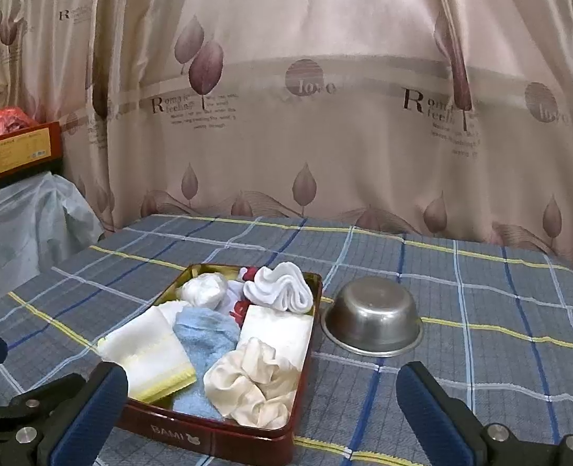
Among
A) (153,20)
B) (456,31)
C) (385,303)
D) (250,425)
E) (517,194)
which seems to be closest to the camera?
(250,425)

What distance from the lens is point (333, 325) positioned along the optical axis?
357 mm

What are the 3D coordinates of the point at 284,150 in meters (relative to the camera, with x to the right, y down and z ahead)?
(-0.002, -0.172, 0.659)

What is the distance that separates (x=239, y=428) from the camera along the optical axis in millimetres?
184

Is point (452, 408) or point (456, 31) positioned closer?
point (452, 408)

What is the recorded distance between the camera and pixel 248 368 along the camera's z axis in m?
0.233

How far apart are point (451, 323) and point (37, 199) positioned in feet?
3.646

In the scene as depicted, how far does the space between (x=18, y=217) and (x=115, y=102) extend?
19.43 inches

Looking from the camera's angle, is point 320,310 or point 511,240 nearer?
point 320,310

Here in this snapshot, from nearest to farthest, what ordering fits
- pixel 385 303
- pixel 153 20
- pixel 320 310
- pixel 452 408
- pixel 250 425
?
pixel 452 408 < pixel 250 425 < pixel 385 303 < pixel 320 310 < pixel 153 20

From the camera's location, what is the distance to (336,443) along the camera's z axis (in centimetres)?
21.4

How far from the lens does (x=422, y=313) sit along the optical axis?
1.270 feet

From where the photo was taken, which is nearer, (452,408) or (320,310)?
(452,408)

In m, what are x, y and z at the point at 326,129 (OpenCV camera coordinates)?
(0.080, -0.206, 0.612)

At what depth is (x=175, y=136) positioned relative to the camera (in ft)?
2.410

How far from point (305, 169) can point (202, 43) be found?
0.389 m

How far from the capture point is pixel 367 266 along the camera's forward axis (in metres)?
0.514

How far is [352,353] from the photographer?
323mm

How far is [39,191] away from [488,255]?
3.974 feet

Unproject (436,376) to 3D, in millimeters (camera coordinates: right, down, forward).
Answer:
(157, 141, 280)

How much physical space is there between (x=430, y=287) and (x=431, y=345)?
13.7 cm

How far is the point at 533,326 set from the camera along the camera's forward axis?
341mm
